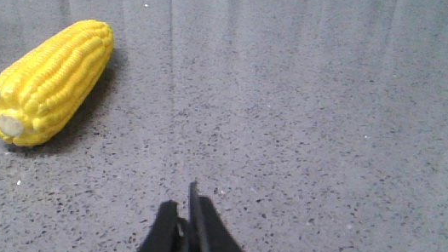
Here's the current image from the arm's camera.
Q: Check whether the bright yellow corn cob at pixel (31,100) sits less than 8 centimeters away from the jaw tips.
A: no
